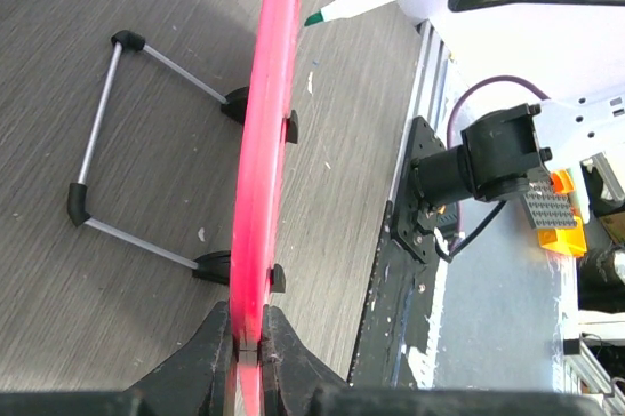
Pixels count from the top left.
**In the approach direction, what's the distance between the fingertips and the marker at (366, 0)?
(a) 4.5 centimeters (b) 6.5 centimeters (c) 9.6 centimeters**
(c) 9.6 centimeters

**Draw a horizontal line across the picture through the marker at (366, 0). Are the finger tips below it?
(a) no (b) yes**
(b) yes

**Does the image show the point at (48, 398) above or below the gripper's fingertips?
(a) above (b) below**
(b) below

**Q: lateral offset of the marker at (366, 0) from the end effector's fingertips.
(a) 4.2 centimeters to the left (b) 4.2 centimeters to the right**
(b) 4.2 centimeters to the right

